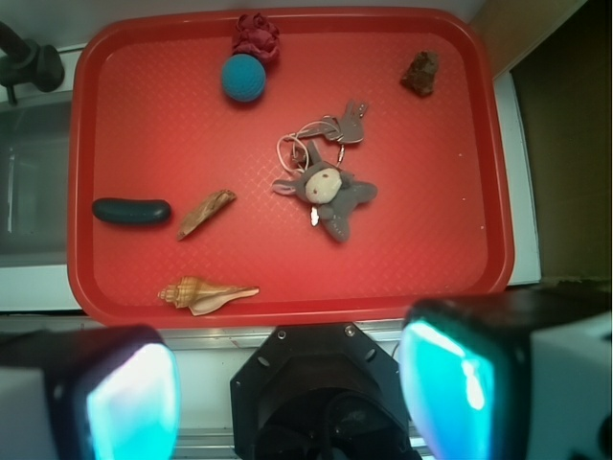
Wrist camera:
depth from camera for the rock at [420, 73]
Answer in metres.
0.290
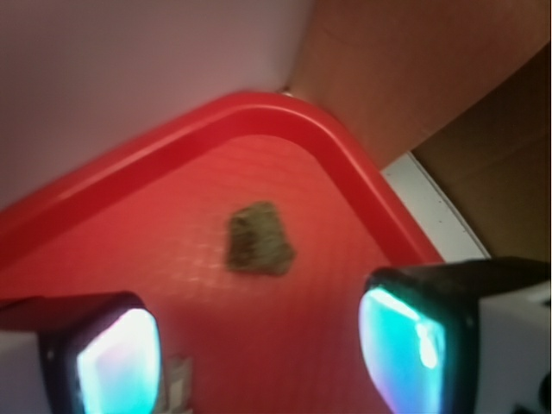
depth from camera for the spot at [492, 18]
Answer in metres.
0.071
